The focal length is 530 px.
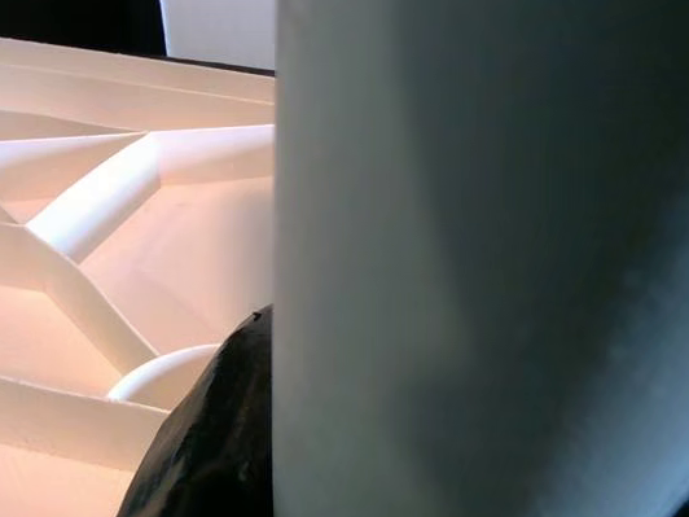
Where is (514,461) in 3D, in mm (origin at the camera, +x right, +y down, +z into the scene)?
(18, 22, 55)

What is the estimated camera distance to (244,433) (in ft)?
0.199

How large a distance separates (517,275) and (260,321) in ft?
0.141

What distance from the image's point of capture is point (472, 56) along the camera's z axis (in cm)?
4.4

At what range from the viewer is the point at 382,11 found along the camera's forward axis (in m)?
0.060

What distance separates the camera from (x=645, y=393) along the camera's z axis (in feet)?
0.171

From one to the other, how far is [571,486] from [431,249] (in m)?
0.034

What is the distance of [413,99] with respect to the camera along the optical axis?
2.01 inches

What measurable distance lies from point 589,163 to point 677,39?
0.033ft

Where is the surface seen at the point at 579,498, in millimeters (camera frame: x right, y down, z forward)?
(27, 28, 58)

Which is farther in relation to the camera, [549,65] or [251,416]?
[251,416]

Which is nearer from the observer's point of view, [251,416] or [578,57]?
[578,57]

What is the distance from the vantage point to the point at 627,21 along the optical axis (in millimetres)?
37

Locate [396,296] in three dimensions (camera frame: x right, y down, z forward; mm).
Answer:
(5, 4, 49)

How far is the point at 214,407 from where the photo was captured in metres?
0.064

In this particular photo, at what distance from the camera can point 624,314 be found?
0.149ft

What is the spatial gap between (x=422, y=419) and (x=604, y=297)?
0.022m

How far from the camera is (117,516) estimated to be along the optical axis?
0.062 m
